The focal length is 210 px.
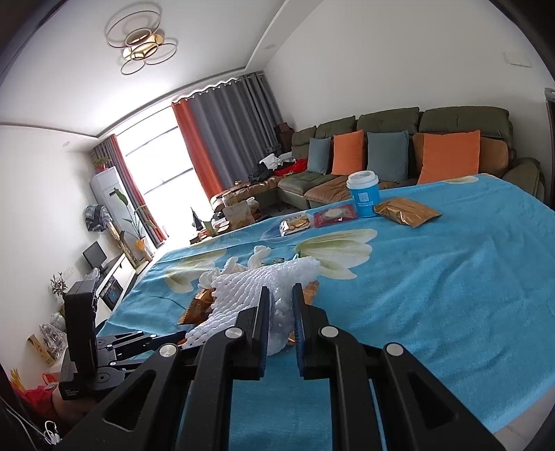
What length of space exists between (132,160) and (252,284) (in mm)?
4237

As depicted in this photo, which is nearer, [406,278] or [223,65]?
[406,278]

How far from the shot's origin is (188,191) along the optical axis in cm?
365.4

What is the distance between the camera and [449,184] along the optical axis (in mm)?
350

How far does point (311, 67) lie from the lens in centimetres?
201.6

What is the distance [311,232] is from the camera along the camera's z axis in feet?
1.269

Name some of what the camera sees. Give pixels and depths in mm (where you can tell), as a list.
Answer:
- ring-shaped ceiling lamp (142, 43)
- olive sofa (388, 121): 1325 mm

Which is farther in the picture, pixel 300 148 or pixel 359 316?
pixel 300 148

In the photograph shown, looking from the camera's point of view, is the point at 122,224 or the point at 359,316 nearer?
the point at 359,316

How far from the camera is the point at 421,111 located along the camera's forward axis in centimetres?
112.6

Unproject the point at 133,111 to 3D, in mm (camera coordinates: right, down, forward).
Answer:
(-2354, -2085, 2360)

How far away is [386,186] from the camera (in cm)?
125.2

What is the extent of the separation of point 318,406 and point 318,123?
3.081m

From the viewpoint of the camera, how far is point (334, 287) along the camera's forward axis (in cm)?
24.7

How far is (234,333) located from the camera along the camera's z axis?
72mm

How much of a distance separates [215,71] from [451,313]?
391.4cm

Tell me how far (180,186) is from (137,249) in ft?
4.608

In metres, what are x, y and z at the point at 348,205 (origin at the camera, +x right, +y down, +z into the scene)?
(0.144, -0.072, 0.424)
